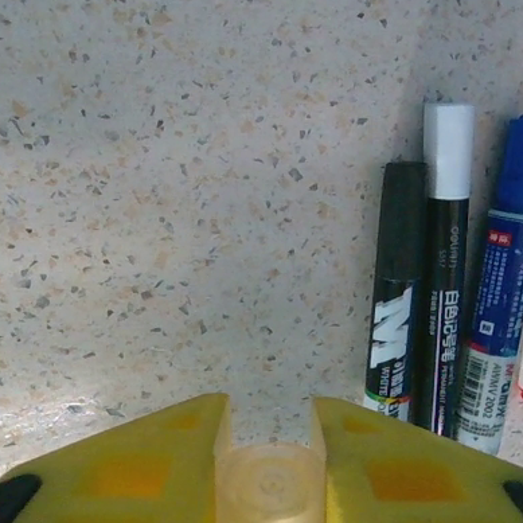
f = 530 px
Operator: Which way does the white cap seen at x=448, y=124 travel if it's shoved inward, toward the photo's middle, right or left?
Robot: left
Operator: To get closer to the white cap seen at x=448, y=124, which way should the gripper slide sideways in the camera's view, right or left?
Robot: right
